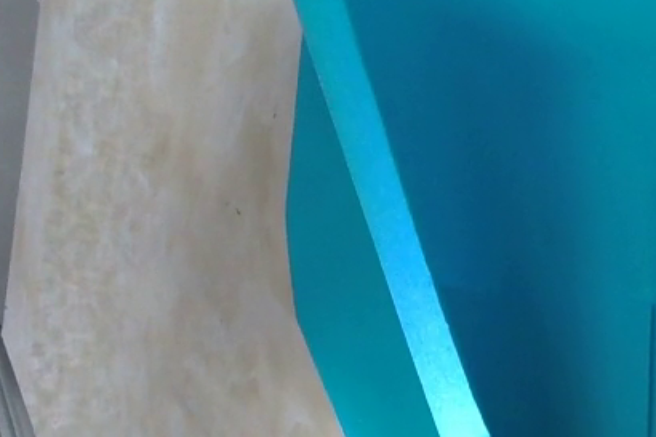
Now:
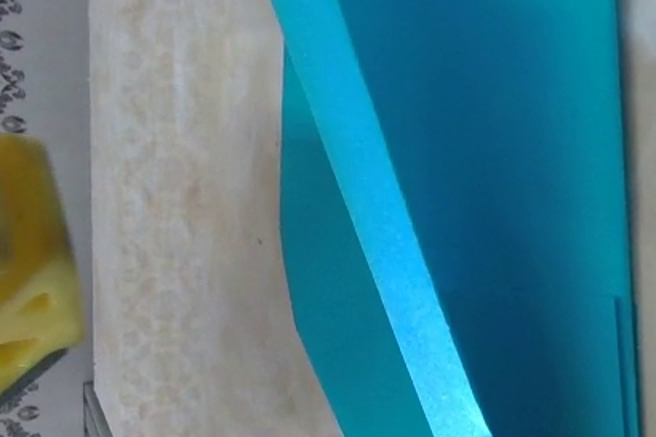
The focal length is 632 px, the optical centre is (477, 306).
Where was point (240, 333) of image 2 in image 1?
[200, 303]
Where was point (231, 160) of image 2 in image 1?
[213, 121]
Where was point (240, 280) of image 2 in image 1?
[207, 248]
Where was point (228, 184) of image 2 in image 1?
[205, 145]
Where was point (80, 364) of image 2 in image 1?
out of view
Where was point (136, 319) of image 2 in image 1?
[67, 268]
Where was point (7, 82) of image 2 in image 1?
out of view
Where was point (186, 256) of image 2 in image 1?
[141, 212]
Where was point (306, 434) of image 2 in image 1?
[267, 419]
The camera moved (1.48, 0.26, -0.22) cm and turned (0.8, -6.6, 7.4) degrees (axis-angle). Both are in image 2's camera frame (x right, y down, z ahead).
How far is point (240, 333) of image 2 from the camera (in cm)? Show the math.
Same point in image 1: (200, 303)
Lens distortion: small
Corrected for the turn = (200, 303) rotated by (-0.8, 6.6, -7.4) degrees = (285, 341)
Parallax in x = 285 - 240 = 45 px
Pixels from centre = 285 - 477 = -192 px
Depth = (focal length * move right - pixels from centre * move ahead) / parallax = (632 * 1.48 - (-192) * (-0.22)) / 45 = (935.36 - 42.24) / 45 = 893.12 / 45 = 19.8 cm
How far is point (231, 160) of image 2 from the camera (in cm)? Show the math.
Same point in image 1: (213, 121)
Lens distortion: small
Corrected for the turn = (213, 121) rotated by (-0.8, 6.6, -7.4) degrees = (276, 167)
Parallax in x = 276 - 231 = 45 px
Pixels from centre = 276 - 477 = -201 px
Depth = (focal length * move right - pixels from centre * move ahead) / parallax = (632 * 1.48 - (-201) * (-0.22)) / 45 = (935.36 - 44.22) / 45 = 891.14 / 45 = 19.8 cm
